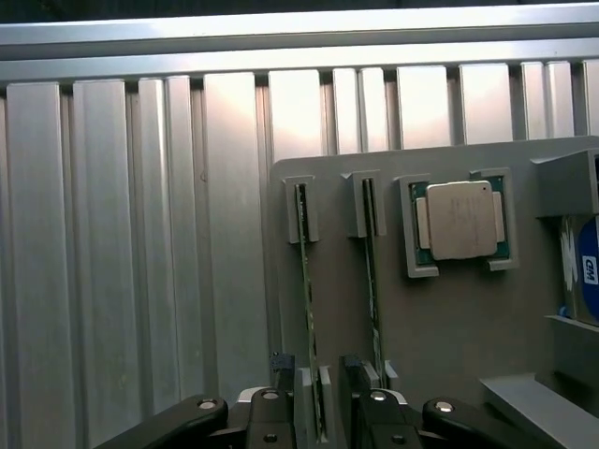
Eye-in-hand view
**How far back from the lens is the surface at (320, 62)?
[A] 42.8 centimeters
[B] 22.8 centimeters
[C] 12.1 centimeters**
[B] 22.8 centimeters

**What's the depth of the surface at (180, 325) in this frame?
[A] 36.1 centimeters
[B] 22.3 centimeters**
[B] 22.3 centimeters

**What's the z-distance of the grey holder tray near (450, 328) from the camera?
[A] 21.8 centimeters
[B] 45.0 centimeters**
[A] 21.8 centimeters

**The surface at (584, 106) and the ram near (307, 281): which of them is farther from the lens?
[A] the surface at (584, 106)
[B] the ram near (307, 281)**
[A] the surface at (584, 106)

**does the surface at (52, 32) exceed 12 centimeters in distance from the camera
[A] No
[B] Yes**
[B] Yes

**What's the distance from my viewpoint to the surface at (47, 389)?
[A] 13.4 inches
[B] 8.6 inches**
[B] 8.6 inches

